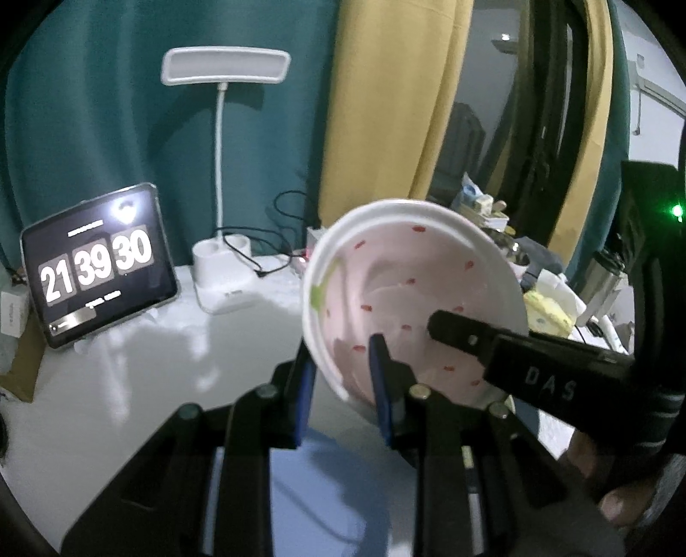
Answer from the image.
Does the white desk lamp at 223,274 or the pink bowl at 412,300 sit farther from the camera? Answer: the white desk lamp
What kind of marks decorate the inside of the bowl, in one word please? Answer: Spots
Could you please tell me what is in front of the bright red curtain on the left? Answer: That curtain is teal, not red.
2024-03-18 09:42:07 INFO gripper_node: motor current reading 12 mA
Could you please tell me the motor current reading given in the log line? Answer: 12 mA
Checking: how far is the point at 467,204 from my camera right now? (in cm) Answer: 52.8 cm
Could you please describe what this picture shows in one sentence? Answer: A black gripper holds a bowl above a white table, with a tablet showing a clock, a desk lamp and curtains behind it.
